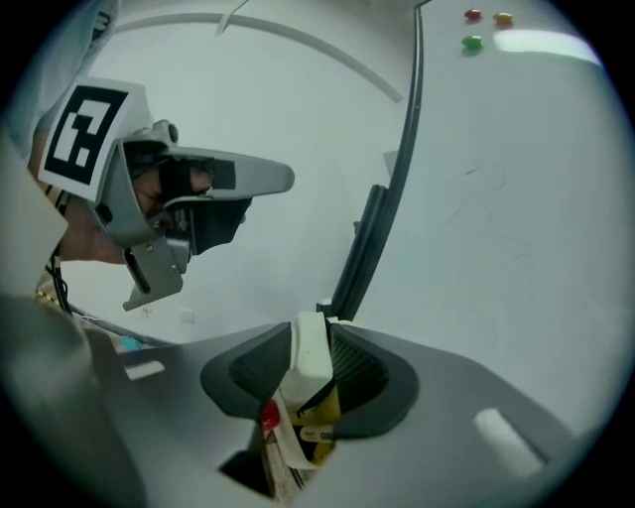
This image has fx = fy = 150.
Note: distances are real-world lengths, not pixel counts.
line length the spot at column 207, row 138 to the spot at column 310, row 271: 82.2 cm
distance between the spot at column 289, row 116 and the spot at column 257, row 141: 20.5 cm
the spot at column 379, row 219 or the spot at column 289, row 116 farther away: the spot at column 289, row 116
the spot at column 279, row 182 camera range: 11.5 cm
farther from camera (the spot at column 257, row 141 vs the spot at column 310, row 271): the spot at column 310, row 271
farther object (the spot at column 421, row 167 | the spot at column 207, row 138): the spot at column 207, row 138
